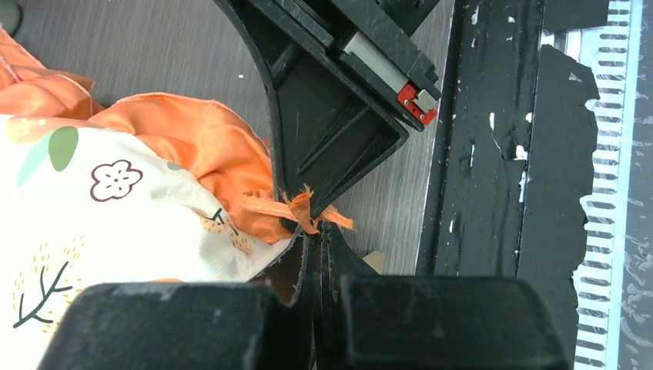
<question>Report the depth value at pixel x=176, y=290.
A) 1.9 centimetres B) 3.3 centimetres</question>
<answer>B</answer>
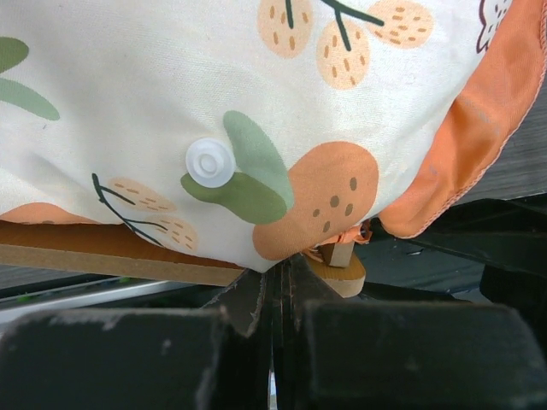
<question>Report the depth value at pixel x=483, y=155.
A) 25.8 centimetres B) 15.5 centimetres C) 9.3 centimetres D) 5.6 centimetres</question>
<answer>B</answer>
